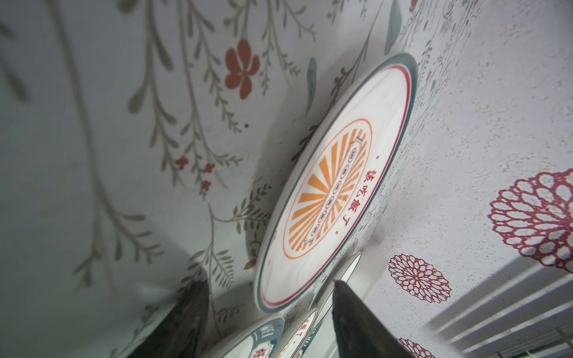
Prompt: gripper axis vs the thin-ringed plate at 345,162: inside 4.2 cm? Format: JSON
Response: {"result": false}

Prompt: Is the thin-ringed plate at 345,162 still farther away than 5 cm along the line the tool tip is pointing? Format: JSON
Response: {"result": true}

